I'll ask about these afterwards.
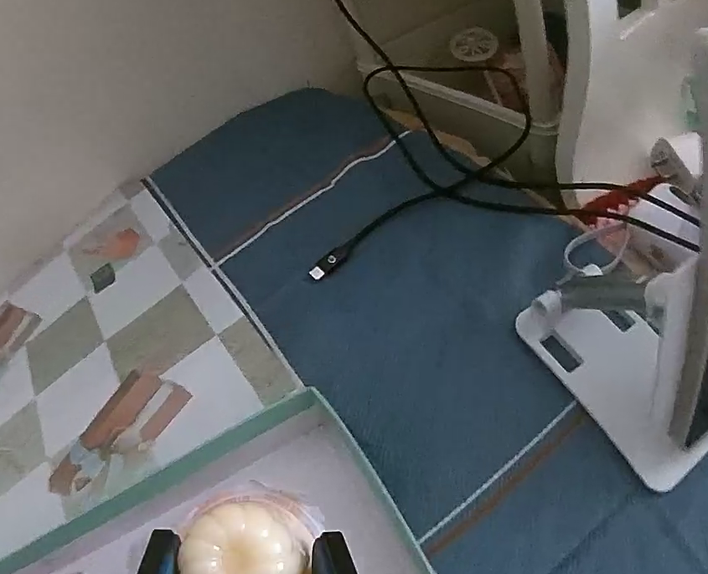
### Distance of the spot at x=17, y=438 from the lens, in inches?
11.0 in

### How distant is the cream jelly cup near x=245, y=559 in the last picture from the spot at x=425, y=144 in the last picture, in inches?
13.0 in

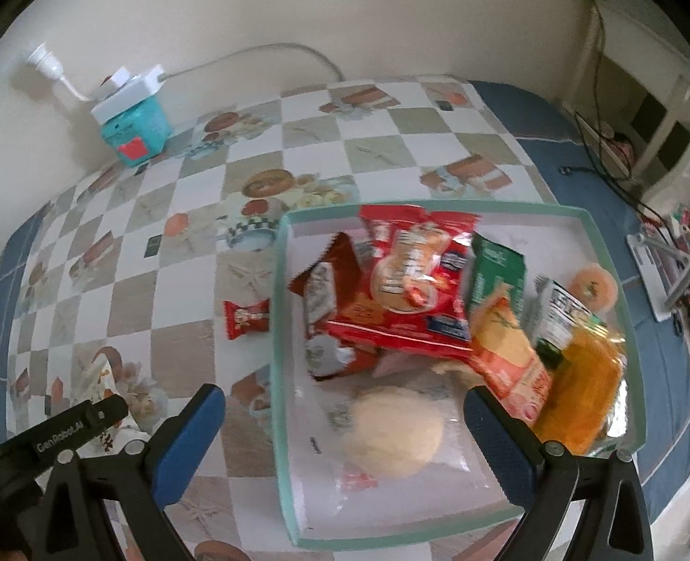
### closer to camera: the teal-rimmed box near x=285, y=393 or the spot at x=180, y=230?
the teal-rimmed box near x=285, y=393

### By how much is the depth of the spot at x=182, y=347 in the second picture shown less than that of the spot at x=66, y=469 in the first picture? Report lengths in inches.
2.2 in

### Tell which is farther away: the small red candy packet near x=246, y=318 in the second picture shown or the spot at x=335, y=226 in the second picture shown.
the spot at x=335, y=226 in the second picture shown

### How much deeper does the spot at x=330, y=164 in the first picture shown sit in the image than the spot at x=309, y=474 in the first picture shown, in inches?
6.2 in

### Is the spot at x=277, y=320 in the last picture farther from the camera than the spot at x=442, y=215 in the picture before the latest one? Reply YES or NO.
NO

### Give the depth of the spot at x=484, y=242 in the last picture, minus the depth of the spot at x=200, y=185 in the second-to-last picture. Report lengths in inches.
-8.4 in

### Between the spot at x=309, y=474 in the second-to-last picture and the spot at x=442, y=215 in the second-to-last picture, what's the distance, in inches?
7.1 in

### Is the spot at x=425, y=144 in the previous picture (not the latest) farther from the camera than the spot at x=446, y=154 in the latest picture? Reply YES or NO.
YES

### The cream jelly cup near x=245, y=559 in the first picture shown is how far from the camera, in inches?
3.9 in

